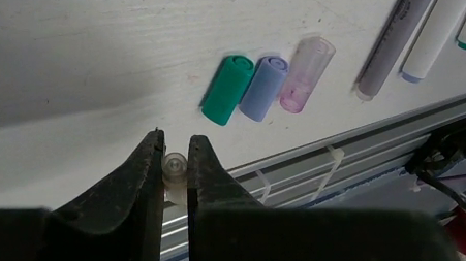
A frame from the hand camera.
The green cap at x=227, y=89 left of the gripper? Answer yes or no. no
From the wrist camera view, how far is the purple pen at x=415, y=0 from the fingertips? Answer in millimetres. 126 mm
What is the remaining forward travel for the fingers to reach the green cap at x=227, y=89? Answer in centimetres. 2.8 cm
